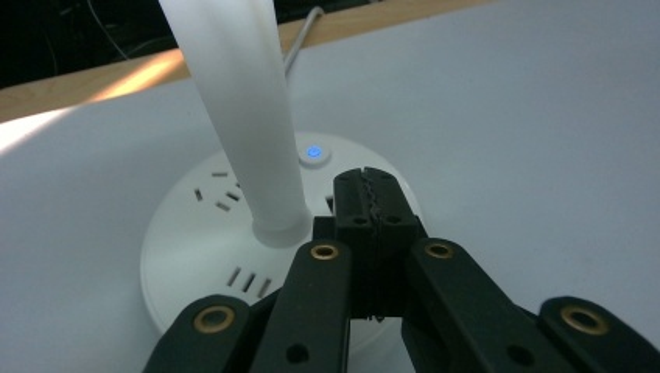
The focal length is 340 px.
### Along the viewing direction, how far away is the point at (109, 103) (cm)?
Around 25.5 cm

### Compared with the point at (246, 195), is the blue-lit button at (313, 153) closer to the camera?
No

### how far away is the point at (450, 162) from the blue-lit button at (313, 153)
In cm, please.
Around 8.6 cm

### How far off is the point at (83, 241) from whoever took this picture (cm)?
Around 17.7 cm

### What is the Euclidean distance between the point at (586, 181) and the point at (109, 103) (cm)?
Around 32.2 cm

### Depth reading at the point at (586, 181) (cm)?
Around 18.4 cm

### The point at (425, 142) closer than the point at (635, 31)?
Yes

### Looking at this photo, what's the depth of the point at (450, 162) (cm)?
Around 19.7 cm

